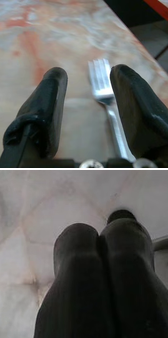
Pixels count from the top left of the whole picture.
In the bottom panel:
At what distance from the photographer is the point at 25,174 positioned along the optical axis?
0.604 m

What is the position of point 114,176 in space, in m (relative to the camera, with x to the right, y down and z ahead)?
(0.064, -0.162, 0.598)

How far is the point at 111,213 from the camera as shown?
61.1 cm

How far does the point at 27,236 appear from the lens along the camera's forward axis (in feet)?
2.058

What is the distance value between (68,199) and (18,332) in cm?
31.4

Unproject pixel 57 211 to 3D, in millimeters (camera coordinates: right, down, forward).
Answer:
(-56, -89, 615)

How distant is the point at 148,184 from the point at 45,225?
0.759 feet

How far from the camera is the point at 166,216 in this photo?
61.2cm

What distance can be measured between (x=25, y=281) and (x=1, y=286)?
54 millimetres

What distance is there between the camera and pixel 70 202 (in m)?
0.610

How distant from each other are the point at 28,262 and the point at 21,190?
0.155 meters

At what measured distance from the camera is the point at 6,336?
672 mm

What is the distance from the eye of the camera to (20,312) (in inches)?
25.97

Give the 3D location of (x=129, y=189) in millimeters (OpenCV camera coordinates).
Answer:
(93, -134, 602)

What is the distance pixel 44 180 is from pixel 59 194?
0.044 m

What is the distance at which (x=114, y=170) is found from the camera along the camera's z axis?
1.957 ft

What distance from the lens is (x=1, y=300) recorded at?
65.7cm
